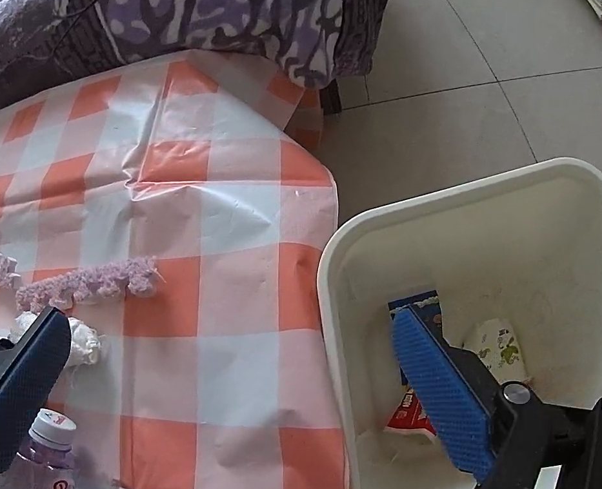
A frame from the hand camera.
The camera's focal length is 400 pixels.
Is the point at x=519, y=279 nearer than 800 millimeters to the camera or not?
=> Yes
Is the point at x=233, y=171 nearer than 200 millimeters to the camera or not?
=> No
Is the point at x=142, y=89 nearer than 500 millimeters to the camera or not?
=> Yes
